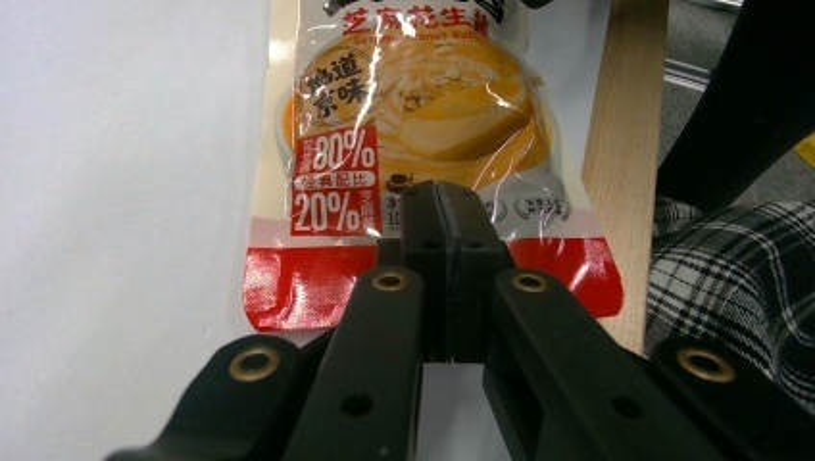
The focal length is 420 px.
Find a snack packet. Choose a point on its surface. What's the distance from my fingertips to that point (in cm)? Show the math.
Where the fingertips would meet: at (445, 254), depth ≈ 11.2 cm
Snack packet: at (412, 104), depth ≈ 10.2 cm
Ahead = object depth - fingertip depth = 10.2 - 11.2 = -1.0 cm
Right of the fingertips ≈ -0.9 cm
Down from the fingertips ≈ -3.7 cm
Total distance = sqrt(ahead^2 + right^2 + down^2) = sqrt((-1.0)^2 + (-0.9)^2 + (-3.7)^2) = 3.9 cm
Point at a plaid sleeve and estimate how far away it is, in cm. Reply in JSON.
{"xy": [731, 283], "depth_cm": 17.3}
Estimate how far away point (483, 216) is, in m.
0.091
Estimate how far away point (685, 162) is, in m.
0.336
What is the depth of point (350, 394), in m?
0.052
